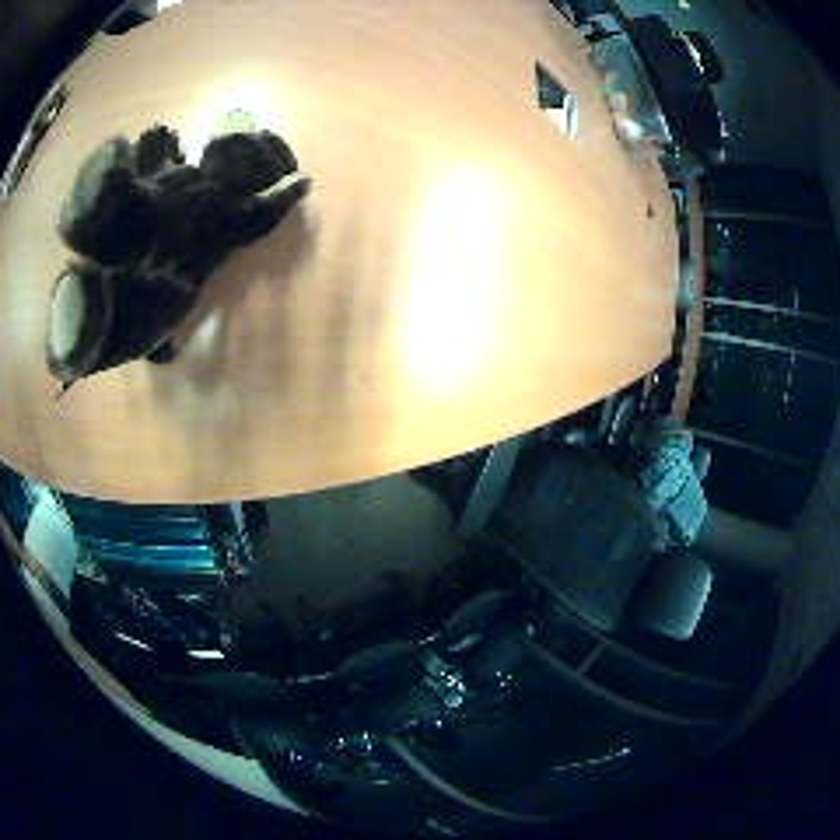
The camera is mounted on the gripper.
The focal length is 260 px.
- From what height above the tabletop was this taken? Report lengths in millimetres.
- 258 mm
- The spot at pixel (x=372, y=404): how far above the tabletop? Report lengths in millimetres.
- 0 mm
